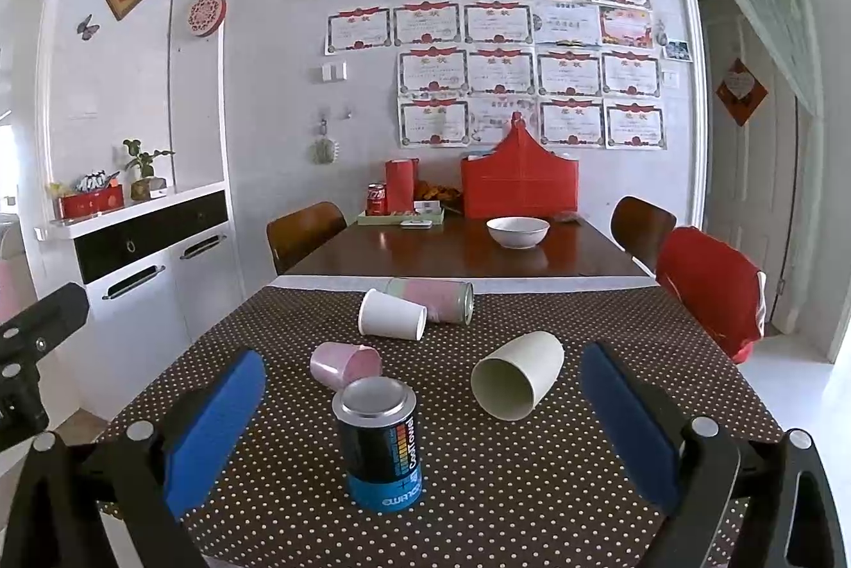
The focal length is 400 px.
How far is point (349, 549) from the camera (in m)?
0.236
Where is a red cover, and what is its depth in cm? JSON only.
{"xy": [521, 178], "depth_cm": 133.1}
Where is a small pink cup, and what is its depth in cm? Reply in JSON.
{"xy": [336, 364], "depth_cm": 42.6}
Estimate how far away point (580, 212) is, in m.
1.535
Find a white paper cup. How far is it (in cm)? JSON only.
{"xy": [510, 381], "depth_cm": 43.3}
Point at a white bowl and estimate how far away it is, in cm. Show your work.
Position in the image: (517, 233)
Edge pixels: (489, 232), (546, 232)
Apparent size = 546 − 489 = 57 px
Actual size ≈ 15.0 cm
Distance from the camera = focal length × actual size / apparent size = 400 × 15.0 / 57 = 105.3 cm
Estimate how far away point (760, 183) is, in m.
1.723
